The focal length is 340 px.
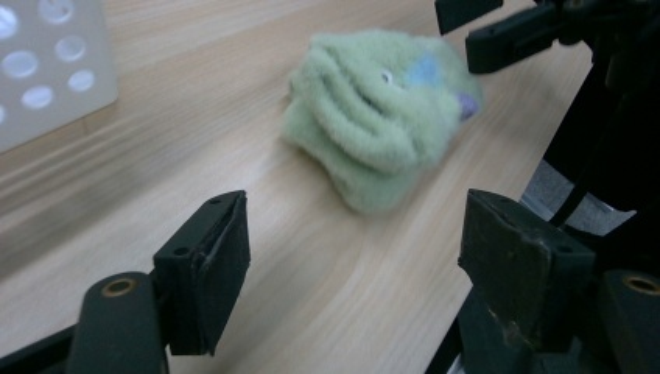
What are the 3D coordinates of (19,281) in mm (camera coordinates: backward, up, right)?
(-109, -30, -101)

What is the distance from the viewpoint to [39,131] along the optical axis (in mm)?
128

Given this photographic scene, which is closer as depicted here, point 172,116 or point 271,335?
point 271,335

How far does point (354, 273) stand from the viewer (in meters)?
0.151

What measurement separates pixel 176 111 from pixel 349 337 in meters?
0.127

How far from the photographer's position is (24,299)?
107mm

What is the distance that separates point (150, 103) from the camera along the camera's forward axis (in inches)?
6.13

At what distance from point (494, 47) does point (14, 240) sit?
21.4 cm

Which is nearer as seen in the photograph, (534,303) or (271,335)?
(534,303)

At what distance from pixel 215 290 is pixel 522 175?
22.2cm

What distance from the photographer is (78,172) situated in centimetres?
13.0

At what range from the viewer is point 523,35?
0.537 feet

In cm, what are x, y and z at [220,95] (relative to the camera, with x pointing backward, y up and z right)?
(-17.2, 4.7, -5.6)

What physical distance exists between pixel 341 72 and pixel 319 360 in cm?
12.1

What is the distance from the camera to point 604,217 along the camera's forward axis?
4.023 ft

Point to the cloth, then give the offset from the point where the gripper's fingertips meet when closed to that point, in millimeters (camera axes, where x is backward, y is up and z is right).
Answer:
[382, 109], offset (-36, 42, 13)

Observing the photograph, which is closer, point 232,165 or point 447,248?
point 232,165

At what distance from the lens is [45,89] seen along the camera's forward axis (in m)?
0.116
